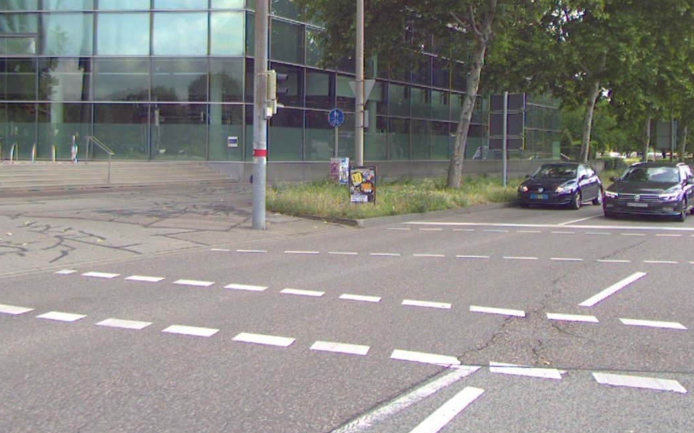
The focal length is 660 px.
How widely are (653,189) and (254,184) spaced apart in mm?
12377

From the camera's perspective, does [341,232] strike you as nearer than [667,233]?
Yes

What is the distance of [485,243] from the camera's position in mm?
12253

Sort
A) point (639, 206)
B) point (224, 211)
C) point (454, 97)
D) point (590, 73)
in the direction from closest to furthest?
1. point (224, 211)
2. point (639, 206)
3. point (590, 73)
4. point (454, 97)

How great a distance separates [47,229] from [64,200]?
5078 mm

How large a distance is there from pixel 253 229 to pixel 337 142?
60616 mm

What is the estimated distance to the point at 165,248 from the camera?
10426mm

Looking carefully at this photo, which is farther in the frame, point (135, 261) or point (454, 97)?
point (454, 97)

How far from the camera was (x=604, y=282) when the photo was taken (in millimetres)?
8934

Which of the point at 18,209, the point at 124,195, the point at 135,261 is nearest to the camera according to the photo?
the point at 135,261

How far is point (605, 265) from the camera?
10.4 m

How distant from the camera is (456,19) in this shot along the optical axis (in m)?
25.5

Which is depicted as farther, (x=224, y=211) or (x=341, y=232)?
(x=224, y=211)

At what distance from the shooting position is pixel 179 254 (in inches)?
398

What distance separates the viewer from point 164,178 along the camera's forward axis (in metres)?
24.4

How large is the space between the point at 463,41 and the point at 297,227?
16.6 m

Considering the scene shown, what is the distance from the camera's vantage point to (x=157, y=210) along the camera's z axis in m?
15.0

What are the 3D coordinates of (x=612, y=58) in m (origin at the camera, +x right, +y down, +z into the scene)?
(13.99, -8.20, 37.32)

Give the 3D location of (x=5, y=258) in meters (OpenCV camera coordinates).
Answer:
(-4.84, 0.60, 8.91)

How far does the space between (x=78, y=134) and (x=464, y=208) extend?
98.3 feet

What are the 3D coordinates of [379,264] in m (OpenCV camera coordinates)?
(0.43, 0.65, 9.67)

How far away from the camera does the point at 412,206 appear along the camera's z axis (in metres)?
17.1

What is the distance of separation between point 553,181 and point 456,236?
36.4ft
